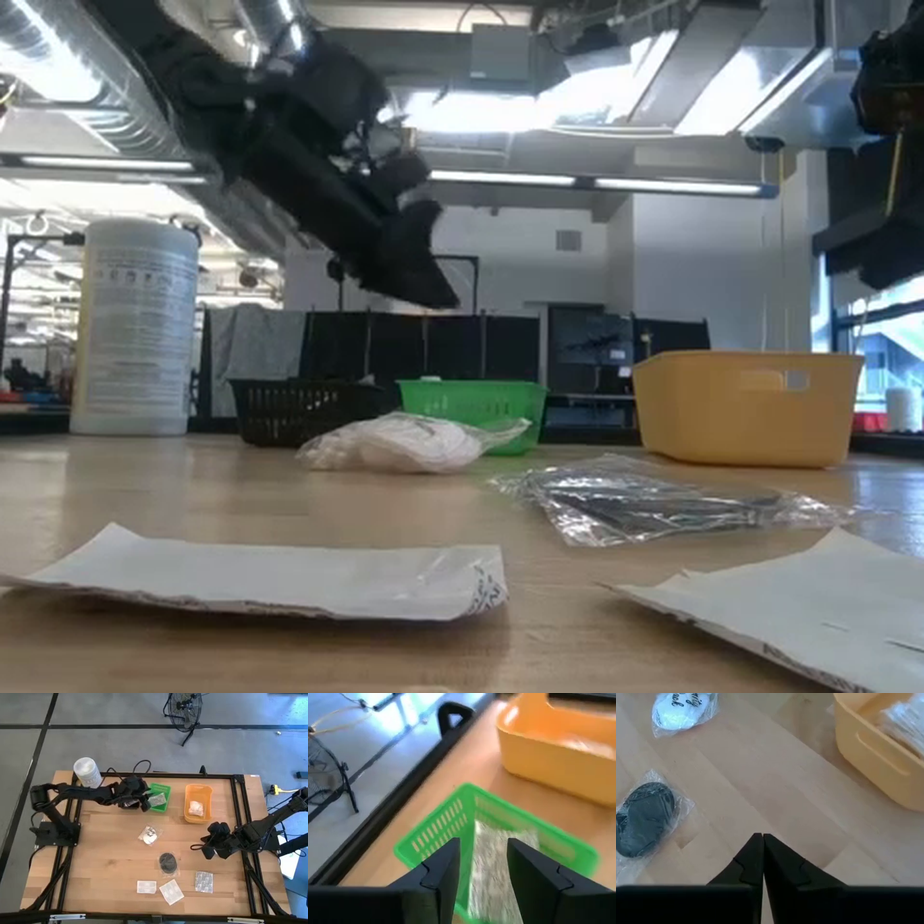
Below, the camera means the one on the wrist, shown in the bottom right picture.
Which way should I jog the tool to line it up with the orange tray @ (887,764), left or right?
right
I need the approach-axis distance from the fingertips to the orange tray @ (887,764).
around 6cm
